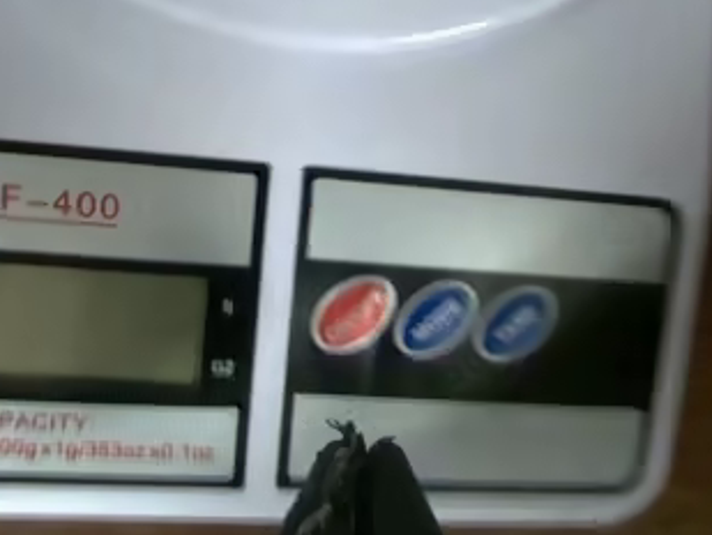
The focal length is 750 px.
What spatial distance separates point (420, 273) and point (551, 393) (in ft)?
0.11

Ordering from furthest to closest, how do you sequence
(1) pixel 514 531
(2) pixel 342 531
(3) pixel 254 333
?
1. (1) pixel 514 531
2. (3) pixel 254 333
3. (2) pixel 342 531

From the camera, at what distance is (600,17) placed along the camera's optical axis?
0.415 feet

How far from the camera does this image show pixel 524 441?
0.14 meters

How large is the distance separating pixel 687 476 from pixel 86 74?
142 mm

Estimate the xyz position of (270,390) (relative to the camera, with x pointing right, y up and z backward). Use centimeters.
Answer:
(-1.4, -2.1, -12.9)

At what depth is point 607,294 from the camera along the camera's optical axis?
0.13 m

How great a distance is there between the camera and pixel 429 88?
12.4 centimetres

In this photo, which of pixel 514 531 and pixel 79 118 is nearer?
pixel 79 118

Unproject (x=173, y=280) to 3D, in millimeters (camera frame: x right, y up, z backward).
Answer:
(-30, -2, -124)

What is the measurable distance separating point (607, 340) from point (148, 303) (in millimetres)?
80

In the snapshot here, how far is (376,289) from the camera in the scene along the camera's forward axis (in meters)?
0.13

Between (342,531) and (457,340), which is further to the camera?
(457,340)

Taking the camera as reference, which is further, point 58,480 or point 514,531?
point 514,531

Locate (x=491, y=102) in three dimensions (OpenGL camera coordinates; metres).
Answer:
(0.023, 0.028, -0.126)

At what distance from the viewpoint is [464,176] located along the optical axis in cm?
12.7

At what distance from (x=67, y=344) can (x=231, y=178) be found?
0.124 feet

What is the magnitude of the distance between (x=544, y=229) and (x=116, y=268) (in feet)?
0.24

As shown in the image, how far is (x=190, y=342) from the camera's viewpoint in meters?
0.13

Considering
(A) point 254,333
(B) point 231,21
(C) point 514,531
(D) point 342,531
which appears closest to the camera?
(D) point 342,531

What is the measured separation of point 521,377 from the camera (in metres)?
0.14

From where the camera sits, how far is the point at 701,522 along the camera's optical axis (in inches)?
6.32
